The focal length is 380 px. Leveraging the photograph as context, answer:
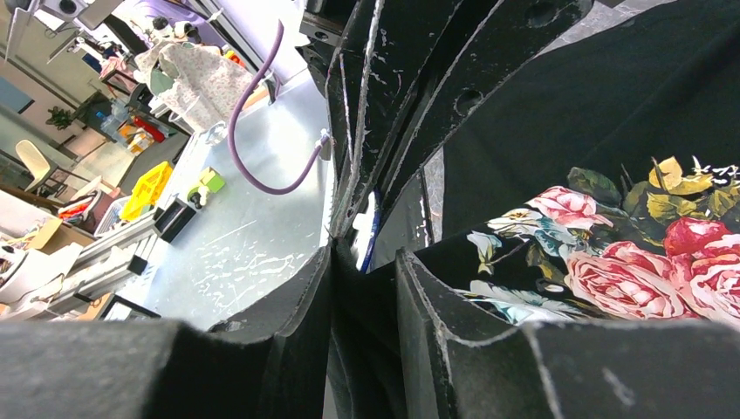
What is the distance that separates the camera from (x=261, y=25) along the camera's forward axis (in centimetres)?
71.5

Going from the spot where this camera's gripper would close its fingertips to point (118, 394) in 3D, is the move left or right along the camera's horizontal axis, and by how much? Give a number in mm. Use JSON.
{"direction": "left", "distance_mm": 19}

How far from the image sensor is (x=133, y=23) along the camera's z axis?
744 mm

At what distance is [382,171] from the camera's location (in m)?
0.14

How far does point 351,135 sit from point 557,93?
0.31 meters

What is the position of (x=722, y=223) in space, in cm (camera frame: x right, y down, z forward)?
(21.4, 0.8, 22.6)

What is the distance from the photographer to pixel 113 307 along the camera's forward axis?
1.519ft

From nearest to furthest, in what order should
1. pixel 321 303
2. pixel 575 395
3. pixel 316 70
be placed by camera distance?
pixel 575 395 < pixel 321 303 < pixel 316 70

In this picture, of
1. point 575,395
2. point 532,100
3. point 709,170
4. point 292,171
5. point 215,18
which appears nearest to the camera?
point 575,395

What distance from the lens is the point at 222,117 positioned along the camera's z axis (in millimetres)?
842

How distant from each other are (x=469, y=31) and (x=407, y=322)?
82 millimetres

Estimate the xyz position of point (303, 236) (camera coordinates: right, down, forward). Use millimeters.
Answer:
(-78, 31, 451)

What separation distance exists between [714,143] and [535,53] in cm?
25.0

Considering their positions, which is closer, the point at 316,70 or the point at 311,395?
the point at 311,395

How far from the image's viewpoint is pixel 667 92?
302 mm

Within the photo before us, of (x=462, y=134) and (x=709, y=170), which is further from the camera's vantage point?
(x=462, y=134)

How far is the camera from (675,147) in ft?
0.90

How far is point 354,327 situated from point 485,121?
32.3 centimetres

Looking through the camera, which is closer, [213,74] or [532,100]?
[532,100]

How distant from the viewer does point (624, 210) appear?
257 millimetres

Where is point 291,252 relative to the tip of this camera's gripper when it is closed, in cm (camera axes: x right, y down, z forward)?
(-8.8, 3.2, 29.6)

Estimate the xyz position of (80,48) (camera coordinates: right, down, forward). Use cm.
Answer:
(-274.9, -155.4, 357.4)

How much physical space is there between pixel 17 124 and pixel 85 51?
1.49 m

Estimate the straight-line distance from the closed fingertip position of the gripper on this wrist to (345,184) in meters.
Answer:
0.03

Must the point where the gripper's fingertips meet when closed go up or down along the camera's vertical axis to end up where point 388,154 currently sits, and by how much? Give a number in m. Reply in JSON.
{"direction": "up", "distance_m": 0.037}

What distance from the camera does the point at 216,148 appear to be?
0.78m

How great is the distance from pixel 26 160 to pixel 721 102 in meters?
5.52
